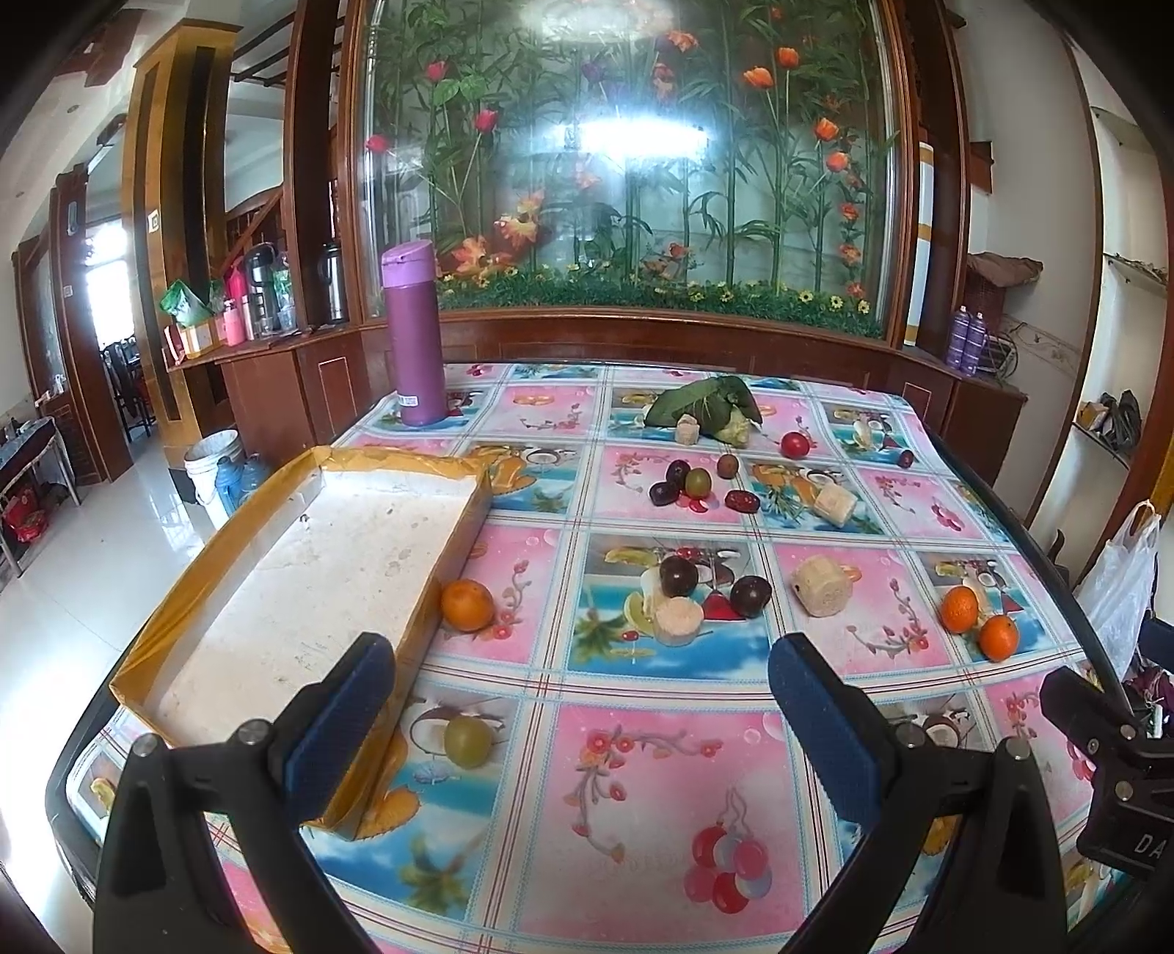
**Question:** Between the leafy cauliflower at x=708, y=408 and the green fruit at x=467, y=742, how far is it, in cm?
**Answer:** 40.9cm.

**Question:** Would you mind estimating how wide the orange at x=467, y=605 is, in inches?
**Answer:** 1.3in.

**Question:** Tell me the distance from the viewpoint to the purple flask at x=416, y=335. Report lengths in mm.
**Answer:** 469mm.

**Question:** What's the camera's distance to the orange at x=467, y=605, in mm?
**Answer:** 254mm.

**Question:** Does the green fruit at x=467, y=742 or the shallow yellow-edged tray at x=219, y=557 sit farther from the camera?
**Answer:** The shallow yellow-edged tray.

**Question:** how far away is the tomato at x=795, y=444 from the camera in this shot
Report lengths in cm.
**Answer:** 44.2cm.

